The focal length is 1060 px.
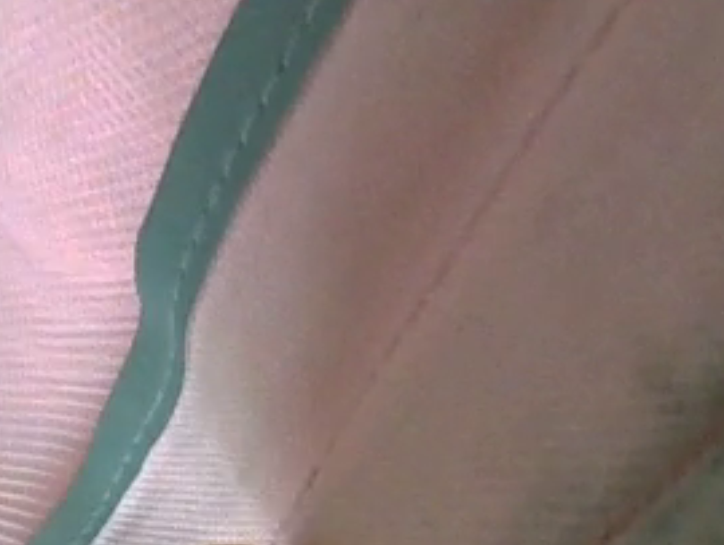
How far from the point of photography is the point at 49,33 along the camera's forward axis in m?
0.174

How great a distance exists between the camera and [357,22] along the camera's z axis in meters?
0.122

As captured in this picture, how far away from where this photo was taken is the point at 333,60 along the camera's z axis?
0.125 metres

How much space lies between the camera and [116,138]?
0.168 m
